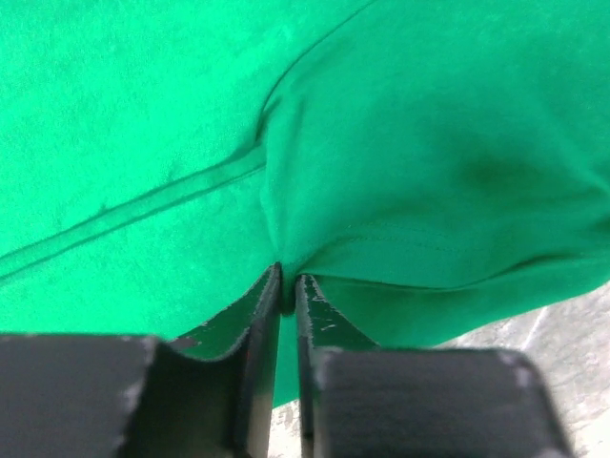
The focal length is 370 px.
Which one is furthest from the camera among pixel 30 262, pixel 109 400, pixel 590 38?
pixel 30 262

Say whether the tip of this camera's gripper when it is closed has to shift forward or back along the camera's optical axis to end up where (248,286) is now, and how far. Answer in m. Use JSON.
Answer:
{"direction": "back", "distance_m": 0.029}

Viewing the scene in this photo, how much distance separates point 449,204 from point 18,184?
181mm

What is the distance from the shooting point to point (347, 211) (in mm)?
146

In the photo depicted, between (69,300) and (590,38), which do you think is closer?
(590,38)

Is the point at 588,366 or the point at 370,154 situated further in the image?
the point at 588,366

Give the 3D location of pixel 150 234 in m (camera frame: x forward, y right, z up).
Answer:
(0.161, -0.066, -0.001)

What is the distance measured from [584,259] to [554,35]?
0.090 m

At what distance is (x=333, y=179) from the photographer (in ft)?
0.470

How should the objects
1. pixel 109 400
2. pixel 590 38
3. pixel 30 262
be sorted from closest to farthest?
pixel 109 400 → pixel 590 38 → pixel 30 262

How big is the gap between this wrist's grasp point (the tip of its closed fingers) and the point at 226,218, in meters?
0.037

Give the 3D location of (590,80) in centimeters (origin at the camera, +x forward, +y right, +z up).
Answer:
(14.3, 11.1, 5.9)

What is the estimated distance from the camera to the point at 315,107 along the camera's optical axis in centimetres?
14.1

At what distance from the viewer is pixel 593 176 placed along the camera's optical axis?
0.146 m

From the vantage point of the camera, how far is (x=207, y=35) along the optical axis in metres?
0.141

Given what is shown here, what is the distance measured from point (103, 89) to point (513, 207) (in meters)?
0.174

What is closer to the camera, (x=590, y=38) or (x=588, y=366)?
(x=590, y=38)

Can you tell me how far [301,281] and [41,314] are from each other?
0.417 feet

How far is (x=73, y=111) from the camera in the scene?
150 mm

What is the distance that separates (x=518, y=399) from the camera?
0.031 metres

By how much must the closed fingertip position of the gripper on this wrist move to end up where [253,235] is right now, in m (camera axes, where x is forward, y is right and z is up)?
(0.011, -0.016, 0.016)

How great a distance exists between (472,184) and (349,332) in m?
0.098

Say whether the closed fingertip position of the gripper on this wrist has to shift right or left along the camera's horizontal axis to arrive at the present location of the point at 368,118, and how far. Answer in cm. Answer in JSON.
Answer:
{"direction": "right", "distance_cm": 3.1}

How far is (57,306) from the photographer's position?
16.9 cm

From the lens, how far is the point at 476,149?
0.147 m

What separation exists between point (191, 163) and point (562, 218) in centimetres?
15.4

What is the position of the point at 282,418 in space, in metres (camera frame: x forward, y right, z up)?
(0.185, -0.010, -0.093)
